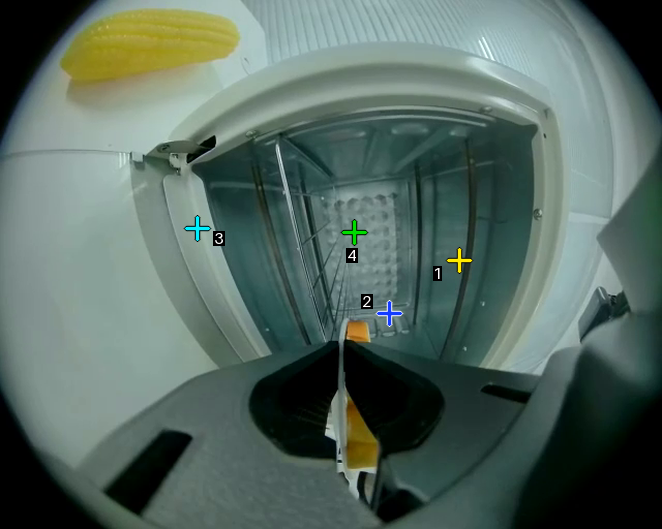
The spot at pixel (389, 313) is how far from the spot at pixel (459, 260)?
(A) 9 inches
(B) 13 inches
A
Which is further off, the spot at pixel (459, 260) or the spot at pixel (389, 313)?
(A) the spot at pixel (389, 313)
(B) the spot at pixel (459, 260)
A
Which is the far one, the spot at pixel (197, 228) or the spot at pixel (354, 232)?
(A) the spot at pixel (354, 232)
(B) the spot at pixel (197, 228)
A
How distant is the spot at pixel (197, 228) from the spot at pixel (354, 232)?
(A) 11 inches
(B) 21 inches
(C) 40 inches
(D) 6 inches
A
